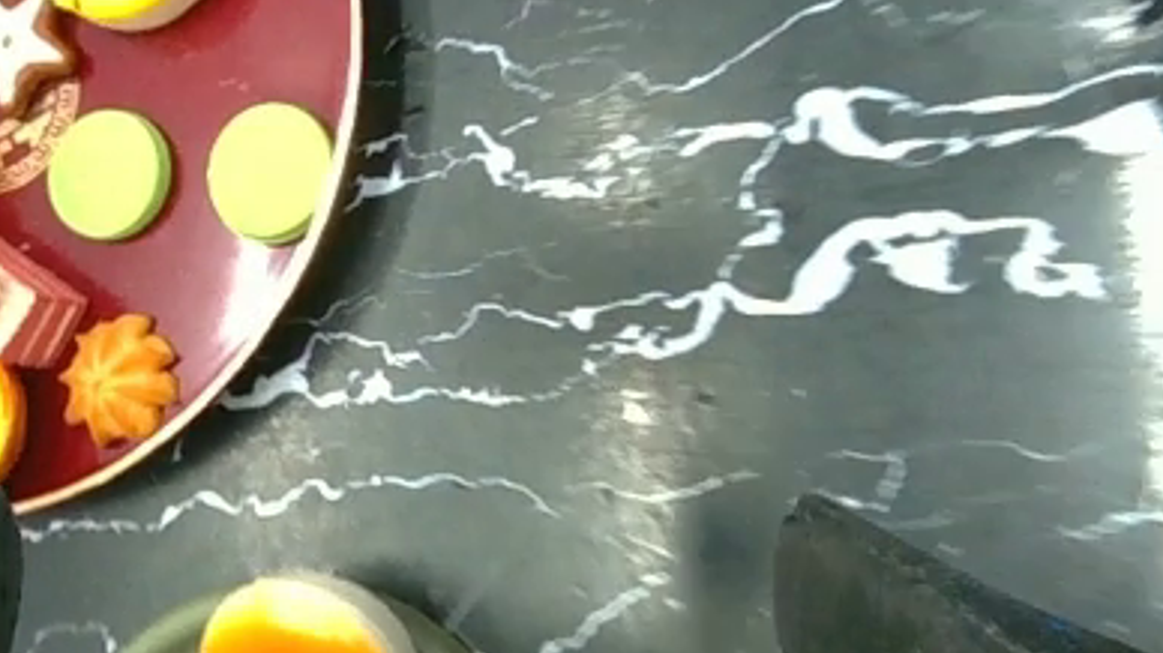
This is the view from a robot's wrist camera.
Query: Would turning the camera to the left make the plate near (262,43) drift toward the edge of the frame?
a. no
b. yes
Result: a. no
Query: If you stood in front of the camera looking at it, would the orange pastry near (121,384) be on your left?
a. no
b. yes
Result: a. no
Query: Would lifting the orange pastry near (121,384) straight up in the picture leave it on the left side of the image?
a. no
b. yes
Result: b. yes
